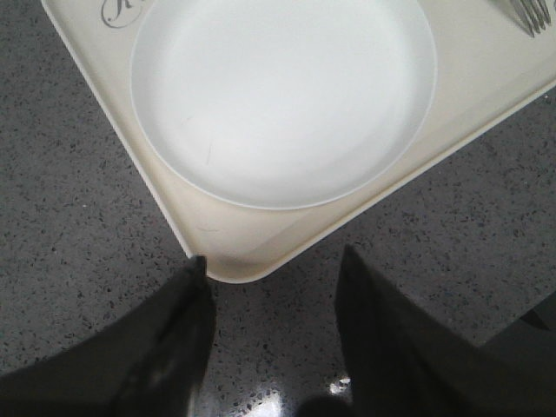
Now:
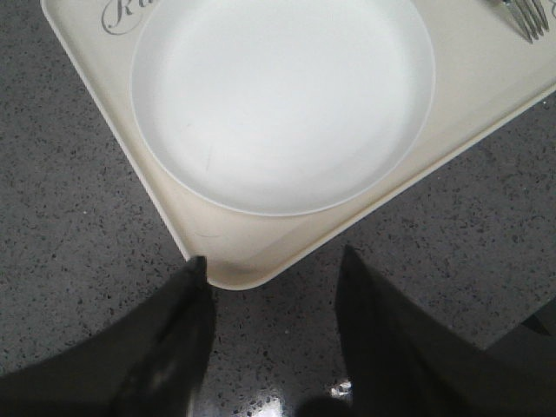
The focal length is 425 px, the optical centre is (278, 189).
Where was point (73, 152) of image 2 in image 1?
[72, 145]
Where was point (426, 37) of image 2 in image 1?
[428, 31]
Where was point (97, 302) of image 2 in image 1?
[97, 295]
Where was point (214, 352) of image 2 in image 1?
[214, 345]
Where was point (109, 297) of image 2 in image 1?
[109, 290]
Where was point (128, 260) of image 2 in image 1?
[127, 253]
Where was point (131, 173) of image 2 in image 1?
[131, 166]
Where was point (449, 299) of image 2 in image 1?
[449, 293]
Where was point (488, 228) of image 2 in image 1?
[489, 222]
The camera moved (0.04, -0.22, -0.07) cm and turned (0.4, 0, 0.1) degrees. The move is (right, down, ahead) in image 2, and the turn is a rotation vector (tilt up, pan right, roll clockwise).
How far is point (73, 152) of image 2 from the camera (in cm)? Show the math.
Same point in image 1: (72, 145)
Lens distortion: small
With the camera's turn undone = (72, 145) rotated by (-0.4, 0, -0.1) degrees = (72, 148)
Parallax in y = 148 - 152 = -4 px, too small to triangulate
Estimated depth ≈ 27.7 cm
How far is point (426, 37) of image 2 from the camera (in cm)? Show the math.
Same point in image 1: (428, 31)
Lens distortion: small
With the camera's turn undone = (428, 31) rotated by (-0.4, 0, -0.1) degrees = (427, 34)
Parallax in y = 34 - 37 = -3 px, too small to triangulate
Estimated depth ≈ 26.5 cm
